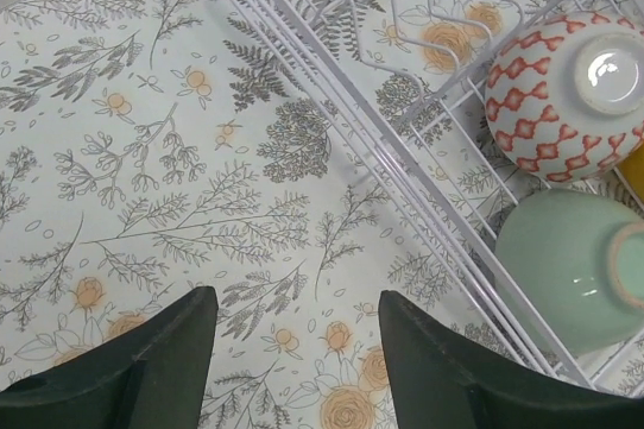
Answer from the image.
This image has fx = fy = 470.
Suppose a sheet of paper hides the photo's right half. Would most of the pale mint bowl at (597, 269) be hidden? yes
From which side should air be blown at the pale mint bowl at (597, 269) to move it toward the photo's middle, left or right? right
